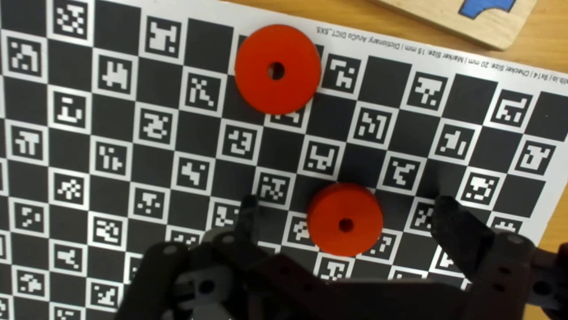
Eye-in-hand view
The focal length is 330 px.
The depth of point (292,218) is 6.6 inches.
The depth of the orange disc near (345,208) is 5.9 inches.
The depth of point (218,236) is 4.5 inches.
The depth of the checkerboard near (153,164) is 6.3 inches.
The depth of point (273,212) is 6.6 inches.
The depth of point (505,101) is 5.9 inches.
